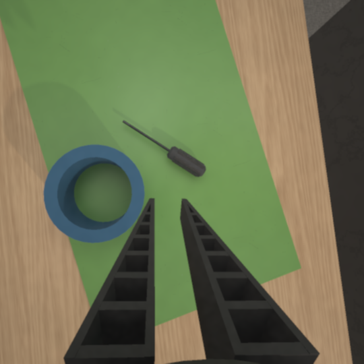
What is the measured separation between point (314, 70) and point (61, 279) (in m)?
0.805

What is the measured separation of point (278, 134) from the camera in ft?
0.965

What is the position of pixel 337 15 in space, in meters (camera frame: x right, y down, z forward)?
(0.393, -0.426, 0.536)

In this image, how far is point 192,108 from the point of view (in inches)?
10.43

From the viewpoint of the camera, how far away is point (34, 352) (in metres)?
0.214

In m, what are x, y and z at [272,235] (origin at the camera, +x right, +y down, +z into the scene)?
(0.124, 0.074, 0.283)

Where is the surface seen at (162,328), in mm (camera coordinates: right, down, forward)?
(-28, 192, 248)

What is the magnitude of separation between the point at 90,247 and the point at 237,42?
1.151ft

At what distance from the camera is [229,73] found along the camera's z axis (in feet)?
0.914

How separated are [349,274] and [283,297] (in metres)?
0.445

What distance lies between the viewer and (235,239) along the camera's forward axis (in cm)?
27.1

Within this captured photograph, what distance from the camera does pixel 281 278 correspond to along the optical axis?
28.6 cm

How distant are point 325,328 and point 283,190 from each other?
205 millimetres

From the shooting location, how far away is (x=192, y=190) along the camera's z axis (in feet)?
0.855

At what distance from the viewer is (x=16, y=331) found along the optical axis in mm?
210

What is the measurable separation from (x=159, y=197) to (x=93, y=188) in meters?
0.086

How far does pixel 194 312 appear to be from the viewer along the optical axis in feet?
0.846
